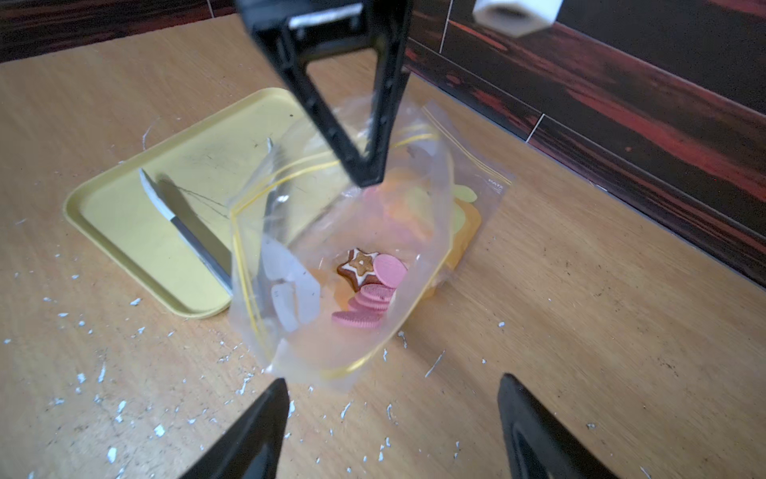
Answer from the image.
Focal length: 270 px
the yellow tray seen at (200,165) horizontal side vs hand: left
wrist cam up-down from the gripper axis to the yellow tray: up: 0.4 inches
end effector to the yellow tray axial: 11.1 inches
